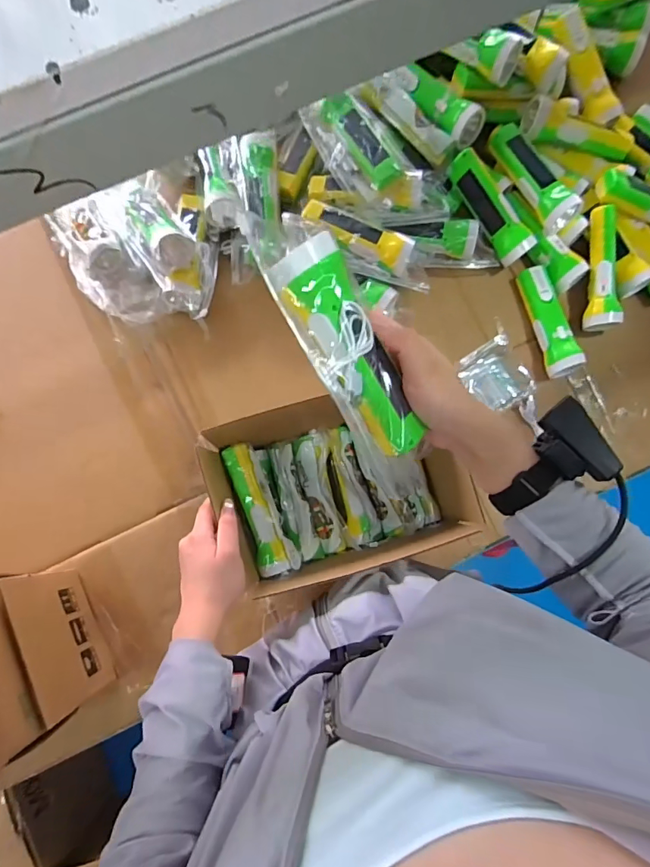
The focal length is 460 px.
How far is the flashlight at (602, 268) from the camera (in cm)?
68.5
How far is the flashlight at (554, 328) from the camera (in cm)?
70.5
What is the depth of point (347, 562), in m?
0.508
